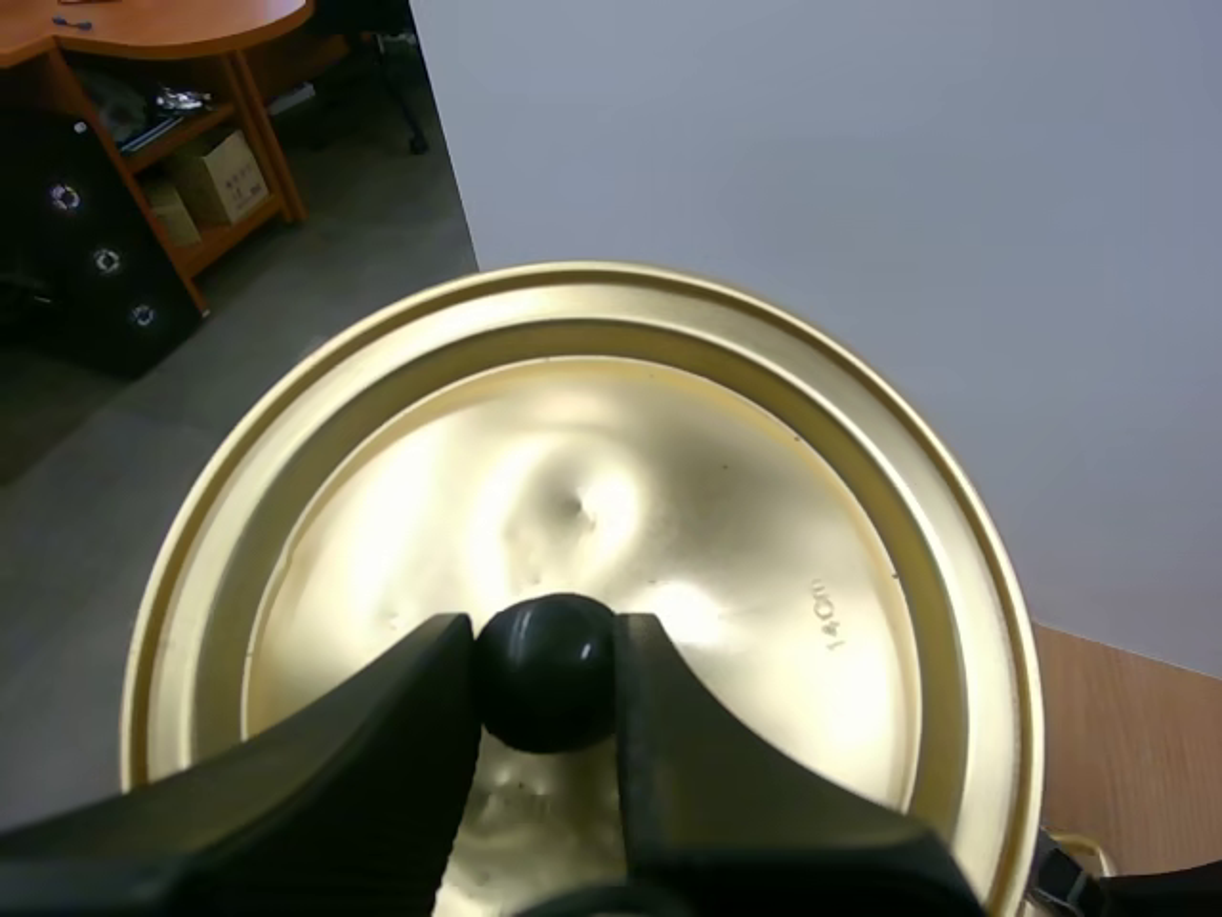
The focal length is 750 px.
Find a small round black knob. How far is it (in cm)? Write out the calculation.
Position in the image: (545, 658)
Edges: (544, 597), (544, 751)
Apparent size = 751 − 597 = 154 px
Real size ≈ 2.5 cm
Depth = focal length × real size / apparent size = 750 × 2.5 / 154 = 12.2 cm
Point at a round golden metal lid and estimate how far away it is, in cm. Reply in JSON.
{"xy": [634, 438], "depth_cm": 15.2}
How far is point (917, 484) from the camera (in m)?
0.14
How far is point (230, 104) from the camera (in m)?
2.13
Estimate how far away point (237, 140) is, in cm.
217.1
